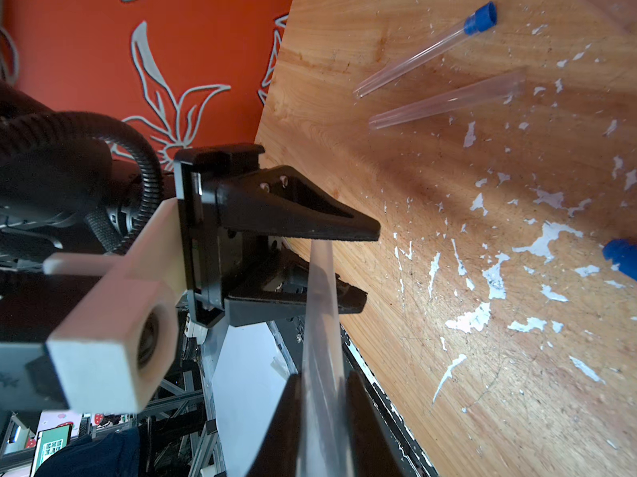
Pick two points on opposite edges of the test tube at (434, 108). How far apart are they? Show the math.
Actual size ≈ 14.4 cm
Opposite edges: (374, 129), (525, 79)
Size in the image = √((525 − 374)² + (129 − 79)²) = 159 px
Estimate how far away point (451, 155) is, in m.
0.235
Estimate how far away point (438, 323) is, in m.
0.229
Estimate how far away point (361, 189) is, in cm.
32.2
